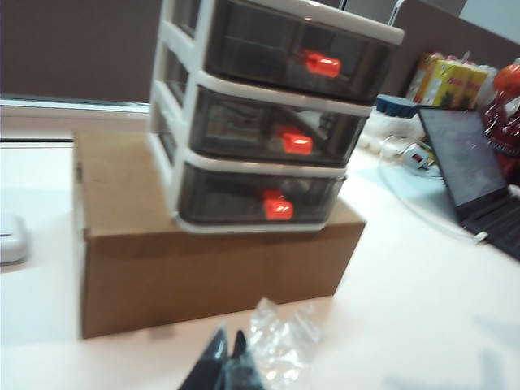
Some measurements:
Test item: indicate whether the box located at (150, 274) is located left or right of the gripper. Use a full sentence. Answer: Compared with the jaws, the box located at (150, 274) is off to the left.
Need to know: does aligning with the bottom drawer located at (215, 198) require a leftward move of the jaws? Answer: Yes
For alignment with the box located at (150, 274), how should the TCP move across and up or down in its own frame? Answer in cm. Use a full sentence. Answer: The sideways and vertical offset from the gripper's axis to the box located at (150, 274) is 7.5 centimeters left and 9.7 centimeters down.
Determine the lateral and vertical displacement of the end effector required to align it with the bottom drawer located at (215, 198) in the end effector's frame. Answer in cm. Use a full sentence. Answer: The alignment correction needed for the bottom drawer located at (215, 198) in the tool frame is 2.8 centimeters left and 4.7 centimeters down.
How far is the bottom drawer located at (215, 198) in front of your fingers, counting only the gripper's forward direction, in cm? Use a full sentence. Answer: The approach-axis offset between the TCP and the bottom drawer located at (215, 198) is 15.9 centimeters.
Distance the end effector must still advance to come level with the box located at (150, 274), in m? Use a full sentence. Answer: Along the tool axis, the box located at (150, 274) sits beyond the tool tip by 0.138 meters.
